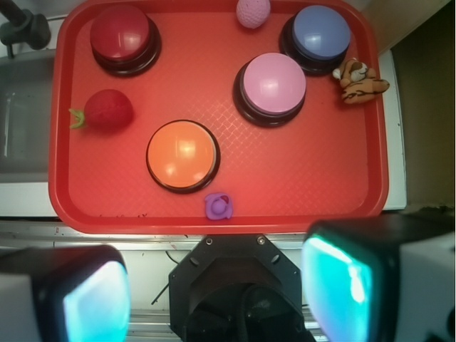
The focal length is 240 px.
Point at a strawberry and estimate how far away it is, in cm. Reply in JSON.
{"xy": [107, 110], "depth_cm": 25.1}
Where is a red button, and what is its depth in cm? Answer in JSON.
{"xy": [122, 34], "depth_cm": 26.3}
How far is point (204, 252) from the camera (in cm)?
27.1
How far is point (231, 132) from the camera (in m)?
0.29
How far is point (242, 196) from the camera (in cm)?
28.8
